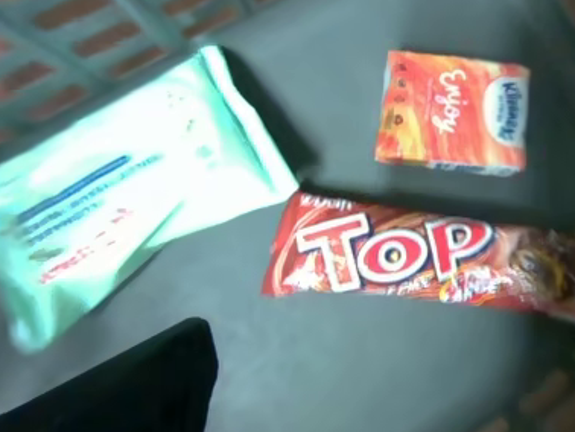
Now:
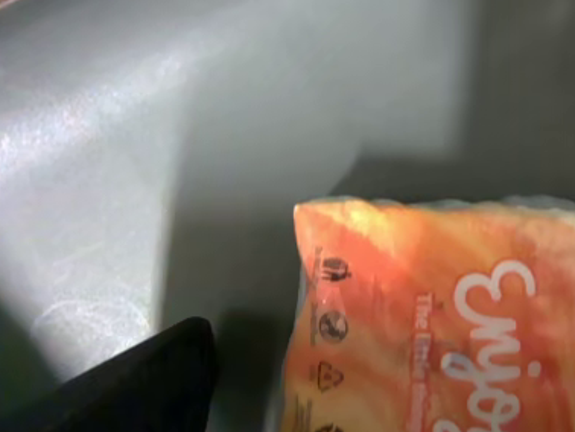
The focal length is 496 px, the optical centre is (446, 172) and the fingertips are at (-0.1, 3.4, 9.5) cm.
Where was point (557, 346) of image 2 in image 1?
[473, 95]
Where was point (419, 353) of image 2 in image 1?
[428, 94]
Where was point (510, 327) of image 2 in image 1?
[457, 88]
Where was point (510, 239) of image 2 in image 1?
[459, 63]
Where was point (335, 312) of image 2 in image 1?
[403, 79]
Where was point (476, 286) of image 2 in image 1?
[447, 76]
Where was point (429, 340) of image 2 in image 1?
[431, 90]
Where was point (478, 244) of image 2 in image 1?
[448, 64]
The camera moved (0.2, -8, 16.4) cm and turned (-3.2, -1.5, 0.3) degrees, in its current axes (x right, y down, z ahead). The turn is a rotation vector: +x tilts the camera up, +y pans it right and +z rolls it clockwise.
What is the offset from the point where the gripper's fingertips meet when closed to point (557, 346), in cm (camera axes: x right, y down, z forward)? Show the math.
In image 1: (473, 95)
Lens distortion: small
With the camera's turn undone = (473, 95) rotated by (3.2, 1.5, -0.3) degrees = (486, 66)
Disparity in y = 66 − 346 = -280 px
Pixels from centre = 66 − 172 = -106 px
Depth = (focal length × move down − pixels from centre × move ahead) / disparity = (496 × (-8) − (-106) × 16.4) / (-280) = (-3968 − (-1738.4)) / (-280) = -2229.6 / (-280) = 8.0 cm
Right of the camera = (x − centre x) × depth / focal length = (557 − 446) × 8.0 / 496 = 1.8 cm
Down from the camera = (y − centre y) × depth / focal length = (346 − 172) × 8.0 / 496 = 2.8 cm
Offset = (right, down, depth) − fingertips = (1.8, 2.8, 8.0) − (-0.1, 3.4, 9.5) = (1.9, -0.6, -1.5) cm
Between the fingers? maybe
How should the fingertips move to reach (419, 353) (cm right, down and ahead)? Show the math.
In image 1: (428, 94)
Lens distortion: small
With the camera's turn undone = (428, 94) rotated by (3.2, 1.5, -0.3) degrees = (440, 65)
Disparity in y = 65 − 353 = -288 px
Pixels from centre = 65 − 172 = -107 px
Depth = (focal length × move down − pixels from centre × move ahead) / disparity = (496 × (-8) − (-107) × 16.4) / (-288) = (-3968 − (-1754.8)) / (-288) = -2213.2 / (-288) = 7.7 cm
Right of the camera = (x − centre x) × depth / focal length = (419 − 446) × 7.7 / 496 = -0.4 cm
Down from the camera = (y − centre y) × depth / focal length = (353 − 172) × 7.7 / 496 = 2.8 cm
Offset = (right, down, depth) − fingertips = (-0.4, 2.8, 7.7) − (-0.1, 3.4, 9.5) = (-0.3, -0.6, -1.8) cm
Between the fingers? maybe
